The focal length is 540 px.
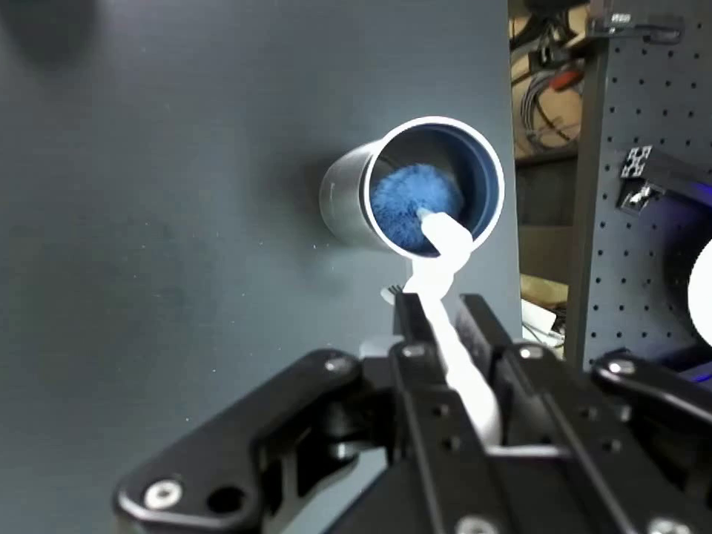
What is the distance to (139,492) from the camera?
0.082 meters

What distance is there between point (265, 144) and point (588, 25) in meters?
0.341

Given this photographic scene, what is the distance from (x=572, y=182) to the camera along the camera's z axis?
1006 millimetres

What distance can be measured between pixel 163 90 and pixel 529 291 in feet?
3.445

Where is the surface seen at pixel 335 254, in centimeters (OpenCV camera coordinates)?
(-2.1, -1.2, 54.3)

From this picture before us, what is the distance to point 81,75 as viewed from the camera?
1.613 feet

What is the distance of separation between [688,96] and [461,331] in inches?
21.96

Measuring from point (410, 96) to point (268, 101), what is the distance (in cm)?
13.9

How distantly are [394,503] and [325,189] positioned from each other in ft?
1.413

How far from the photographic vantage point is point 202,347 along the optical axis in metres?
0.532

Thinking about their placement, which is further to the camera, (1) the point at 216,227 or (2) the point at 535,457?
(1) the point at 216,227

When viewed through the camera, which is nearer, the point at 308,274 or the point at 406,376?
the point at 406,376

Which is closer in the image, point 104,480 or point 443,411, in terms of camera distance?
point 443,411

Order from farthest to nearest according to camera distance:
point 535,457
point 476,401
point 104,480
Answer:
point 104,480 > point 476,401 > point 535,457

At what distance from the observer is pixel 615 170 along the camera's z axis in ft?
1.888

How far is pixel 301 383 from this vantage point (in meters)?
0.111

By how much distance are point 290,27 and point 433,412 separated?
1.625ft

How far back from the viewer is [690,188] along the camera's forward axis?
0.556m

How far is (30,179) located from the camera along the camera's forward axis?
1.619ft

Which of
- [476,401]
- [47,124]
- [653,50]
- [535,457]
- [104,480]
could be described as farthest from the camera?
[653,50]

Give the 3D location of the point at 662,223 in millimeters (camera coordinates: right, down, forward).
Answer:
(328, -46, 590)

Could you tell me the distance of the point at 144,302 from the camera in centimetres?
52.0

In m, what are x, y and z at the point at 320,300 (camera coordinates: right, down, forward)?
(-0.036, 0.034, 0.545)
